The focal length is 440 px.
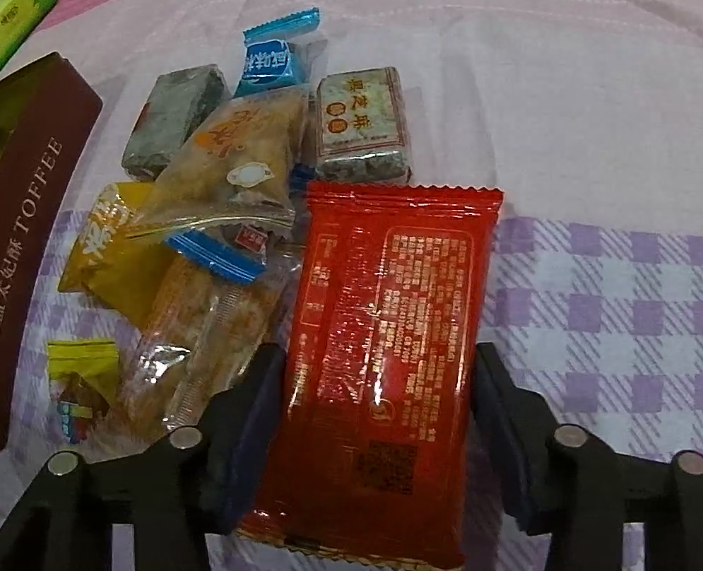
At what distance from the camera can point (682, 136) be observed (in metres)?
0.136

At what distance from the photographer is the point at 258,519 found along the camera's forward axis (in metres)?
0.103

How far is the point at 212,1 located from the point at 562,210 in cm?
26.8

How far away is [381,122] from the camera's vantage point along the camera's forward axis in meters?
0.144

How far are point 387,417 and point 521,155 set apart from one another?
0.108m

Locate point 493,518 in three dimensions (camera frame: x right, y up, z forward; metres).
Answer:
(0.040, -0.070, 0.111)

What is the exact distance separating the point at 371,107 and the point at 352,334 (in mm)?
84

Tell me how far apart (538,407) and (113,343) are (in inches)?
5.76

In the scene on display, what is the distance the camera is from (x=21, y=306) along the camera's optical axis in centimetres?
18.2

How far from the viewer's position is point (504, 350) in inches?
5.03

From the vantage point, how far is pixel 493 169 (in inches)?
5.93

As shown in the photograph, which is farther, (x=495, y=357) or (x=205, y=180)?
(x=205, y=180)

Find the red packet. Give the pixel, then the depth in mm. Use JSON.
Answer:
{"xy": [384, 346], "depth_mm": 111}

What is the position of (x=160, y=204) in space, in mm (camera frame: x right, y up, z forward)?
(-60, 24, 125)

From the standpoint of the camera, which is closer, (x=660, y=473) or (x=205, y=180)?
(x=660, y=473)

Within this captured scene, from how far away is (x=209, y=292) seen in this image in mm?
140

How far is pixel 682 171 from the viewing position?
132mm

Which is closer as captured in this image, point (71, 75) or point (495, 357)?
point (495, 357)
